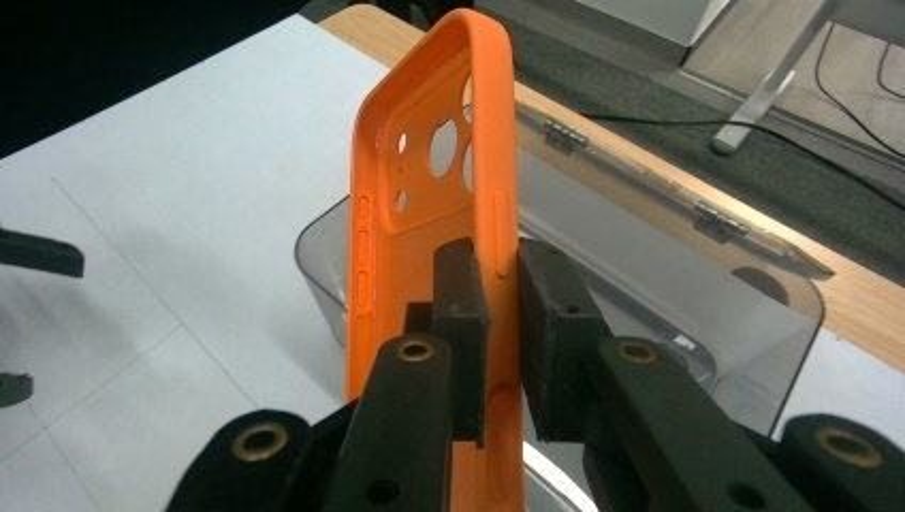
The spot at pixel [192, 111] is 0.0 cm above the tabletop.
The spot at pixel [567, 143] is 9.5 cm above the tabletop.
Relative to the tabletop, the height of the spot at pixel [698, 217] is 9.4 cm.
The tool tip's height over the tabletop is 20.1 cm.
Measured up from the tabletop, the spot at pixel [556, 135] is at 9.5 cm.
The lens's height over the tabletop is 29.9 cm.
